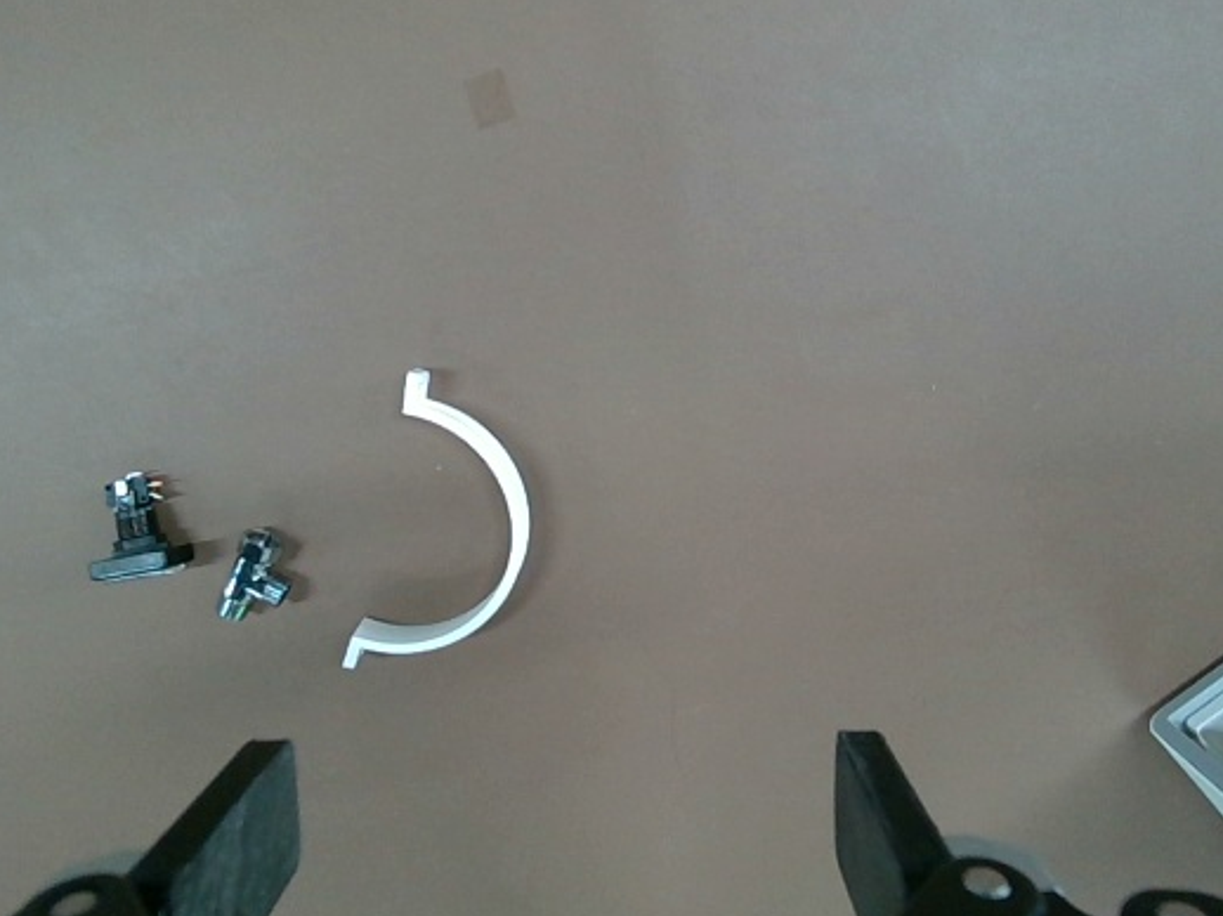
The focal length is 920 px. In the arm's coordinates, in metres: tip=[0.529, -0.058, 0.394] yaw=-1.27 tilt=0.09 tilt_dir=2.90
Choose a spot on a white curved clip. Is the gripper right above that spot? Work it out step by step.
White curved clip: pixel (376, 636)
Where the gripper would land: (643, 403)
Gap right in the picture ≈ -0.170 m
Gap up in the picture ≈ -0.143 m
Picture right, in the arm's axes = (cos(yaw), sin(yaw)) = (cos(-1.27), sin(-1.27)) = (0.296, -0.955)
Picture up, in the arm's axes = (-sin(yaw), cos(yaw)) = (0.955, 0.296)
Move = gap right × picture right + gap up × picture up = -0.170 × (0.296, -0.955) + (-0.143) × (0.955, 0.296) = (-0.187, 0.120) m
New position = tip + move = (0.529, -0.058) + (-0.187, 0.120) = (0.342, 0.062) m
Length of the move = √((-0.187)² + 0.120²) = 0.222 m
Lined up (within 0.02 m)? 0.222 ≥ 0.02, so no
